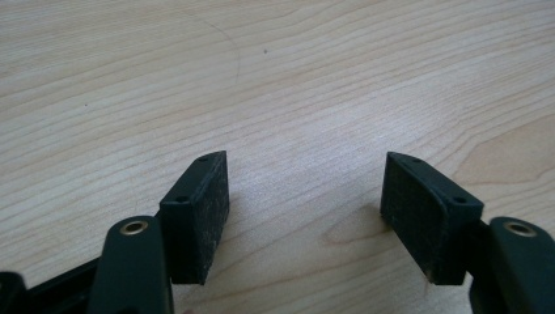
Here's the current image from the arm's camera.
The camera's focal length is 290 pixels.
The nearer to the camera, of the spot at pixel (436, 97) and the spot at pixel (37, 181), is the spot at pixel (37, 181).
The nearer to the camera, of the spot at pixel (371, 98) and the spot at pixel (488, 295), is the spot at pixel (488, 295).
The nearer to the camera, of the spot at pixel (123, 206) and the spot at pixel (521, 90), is the spot at pixel (123, 206).
